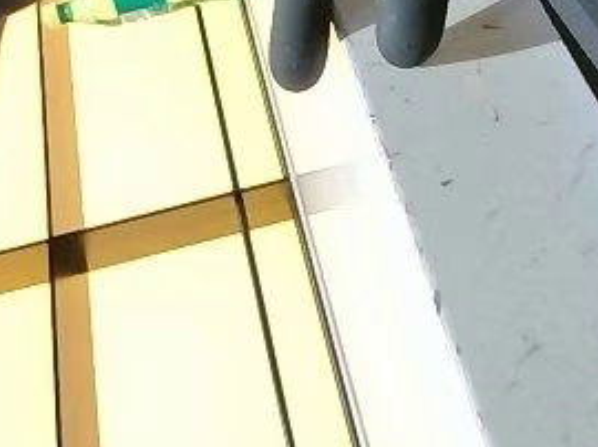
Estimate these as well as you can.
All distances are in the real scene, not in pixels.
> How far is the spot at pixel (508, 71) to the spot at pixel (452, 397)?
5.3 cm.
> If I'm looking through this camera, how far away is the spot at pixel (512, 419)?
9.8 cm.
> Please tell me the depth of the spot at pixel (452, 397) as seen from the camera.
10.7 cm.
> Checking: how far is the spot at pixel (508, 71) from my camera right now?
11.9 cm.
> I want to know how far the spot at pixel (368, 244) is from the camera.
14.3 cm.
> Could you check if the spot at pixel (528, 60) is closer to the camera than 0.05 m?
No.
